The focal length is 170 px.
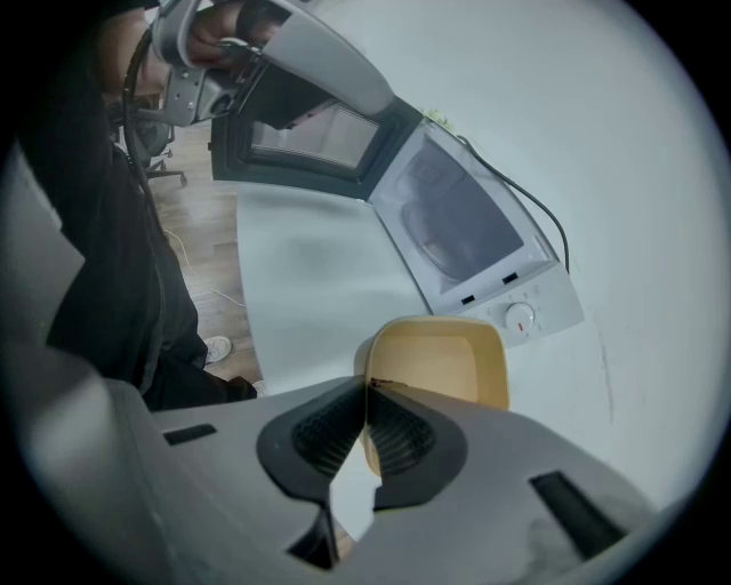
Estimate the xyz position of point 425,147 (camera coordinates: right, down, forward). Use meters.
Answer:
(0.130, -0.310, 0.308)

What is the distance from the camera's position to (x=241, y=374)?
2.167 ft

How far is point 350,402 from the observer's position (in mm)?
89

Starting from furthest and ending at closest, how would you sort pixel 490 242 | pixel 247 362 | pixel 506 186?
pixel 247 362, pixel 490 242, pixel 506 186

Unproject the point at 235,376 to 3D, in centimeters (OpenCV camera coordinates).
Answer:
(-61.2, 41.4, 64.2)

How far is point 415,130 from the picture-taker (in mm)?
275

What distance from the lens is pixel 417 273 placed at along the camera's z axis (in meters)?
0.371

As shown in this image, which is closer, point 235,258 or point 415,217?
point 415,217

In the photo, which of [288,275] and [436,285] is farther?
[436,285]

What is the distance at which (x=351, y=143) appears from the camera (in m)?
0.283

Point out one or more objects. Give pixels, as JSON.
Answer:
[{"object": "yellow container", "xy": [440, 363]}]

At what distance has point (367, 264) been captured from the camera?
0.338 m

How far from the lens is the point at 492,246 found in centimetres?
26.3

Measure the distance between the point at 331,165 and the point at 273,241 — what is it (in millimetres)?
205

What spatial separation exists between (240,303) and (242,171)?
29.81 inches

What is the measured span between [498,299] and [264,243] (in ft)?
1.234

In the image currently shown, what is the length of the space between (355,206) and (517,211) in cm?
33.4

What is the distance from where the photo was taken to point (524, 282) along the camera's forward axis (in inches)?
7.43
